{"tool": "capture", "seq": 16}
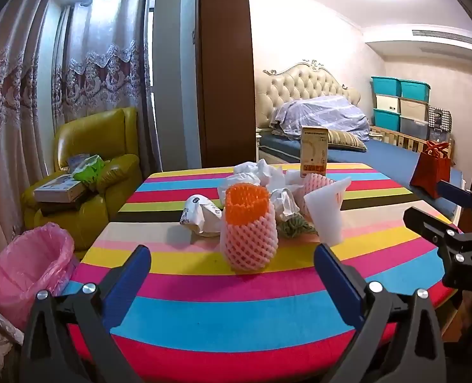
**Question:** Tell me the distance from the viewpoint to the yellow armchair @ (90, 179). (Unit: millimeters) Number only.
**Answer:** 979

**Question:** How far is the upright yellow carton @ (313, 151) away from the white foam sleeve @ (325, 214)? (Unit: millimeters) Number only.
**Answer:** 140

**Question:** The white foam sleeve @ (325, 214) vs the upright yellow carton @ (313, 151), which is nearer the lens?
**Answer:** white foam sleeve

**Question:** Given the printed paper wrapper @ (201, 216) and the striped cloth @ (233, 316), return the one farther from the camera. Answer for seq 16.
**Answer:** printed paper wrapper

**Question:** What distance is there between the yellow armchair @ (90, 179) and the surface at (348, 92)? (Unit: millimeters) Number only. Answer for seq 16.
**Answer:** 3220

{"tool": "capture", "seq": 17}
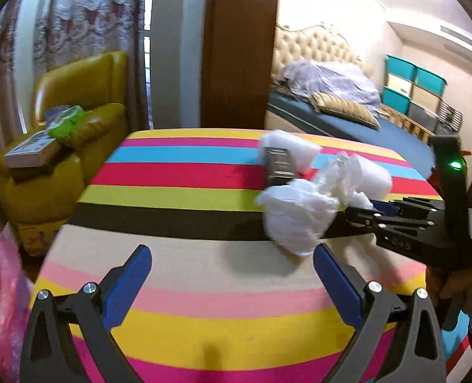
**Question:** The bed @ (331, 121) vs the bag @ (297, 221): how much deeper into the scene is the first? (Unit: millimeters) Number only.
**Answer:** 955

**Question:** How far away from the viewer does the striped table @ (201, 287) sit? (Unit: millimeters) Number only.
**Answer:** 153

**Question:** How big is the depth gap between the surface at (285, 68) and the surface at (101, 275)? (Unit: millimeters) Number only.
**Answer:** 1355

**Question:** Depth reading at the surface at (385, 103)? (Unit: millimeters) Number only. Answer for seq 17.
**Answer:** 2290

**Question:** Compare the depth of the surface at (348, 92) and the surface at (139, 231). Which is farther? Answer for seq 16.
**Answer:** surface at (348, 92)

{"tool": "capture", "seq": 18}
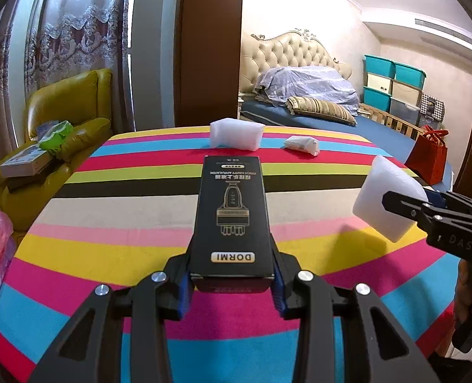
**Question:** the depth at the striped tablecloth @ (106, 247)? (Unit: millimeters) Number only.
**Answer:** 165

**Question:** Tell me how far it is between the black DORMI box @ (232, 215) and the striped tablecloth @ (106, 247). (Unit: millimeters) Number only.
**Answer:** 152

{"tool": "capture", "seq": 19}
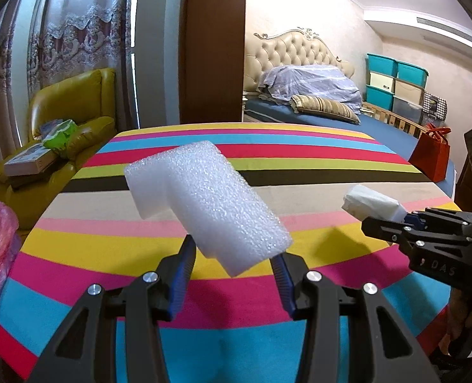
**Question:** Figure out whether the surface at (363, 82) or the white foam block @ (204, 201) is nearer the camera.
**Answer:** white foam block @ (204, 201)

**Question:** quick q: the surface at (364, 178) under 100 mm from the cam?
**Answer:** No.

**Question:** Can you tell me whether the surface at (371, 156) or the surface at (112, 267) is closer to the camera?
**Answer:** surface at (112, 267)

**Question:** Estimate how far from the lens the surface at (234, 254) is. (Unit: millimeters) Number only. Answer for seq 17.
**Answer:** 183

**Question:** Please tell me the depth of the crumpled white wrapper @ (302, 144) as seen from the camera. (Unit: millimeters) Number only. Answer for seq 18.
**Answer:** 360

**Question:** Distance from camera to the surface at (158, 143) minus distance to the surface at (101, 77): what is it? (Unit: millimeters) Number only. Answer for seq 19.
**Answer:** -663

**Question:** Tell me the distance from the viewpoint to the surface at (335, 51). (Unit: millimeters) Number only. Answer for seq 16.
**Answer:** 2067

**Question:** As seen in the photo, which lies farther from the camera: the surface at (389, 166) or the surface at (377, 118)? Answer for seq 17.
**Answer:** surface at (377, 118)

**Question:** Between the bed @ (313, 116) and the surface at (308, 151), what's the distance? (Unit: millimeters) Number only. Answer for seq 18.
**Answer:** 1158

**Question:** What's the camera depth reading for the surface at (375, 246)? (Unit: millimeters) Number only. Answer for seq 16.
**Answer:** 248

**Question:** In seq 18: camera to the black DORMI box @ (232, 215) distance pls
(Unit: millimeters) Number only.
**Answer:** 105

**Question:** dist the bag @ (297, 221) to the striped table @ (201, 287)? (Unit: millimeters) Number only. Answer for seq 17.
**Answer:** 104

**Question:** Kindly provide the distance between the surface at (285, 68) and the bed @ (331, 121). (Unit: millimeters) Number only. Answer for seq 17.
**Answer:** 787

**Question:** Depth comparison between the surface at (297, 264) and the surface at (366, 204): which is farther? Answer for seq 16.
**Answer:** surface at (366, 204)

